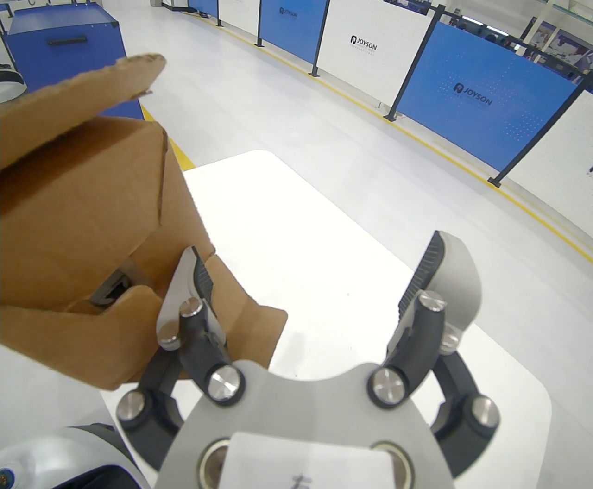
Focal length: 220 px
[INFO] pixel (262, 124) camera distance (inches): 88.1
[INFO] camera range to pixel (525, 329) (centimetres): 131.1
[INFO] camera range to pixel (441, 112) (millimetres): 2562
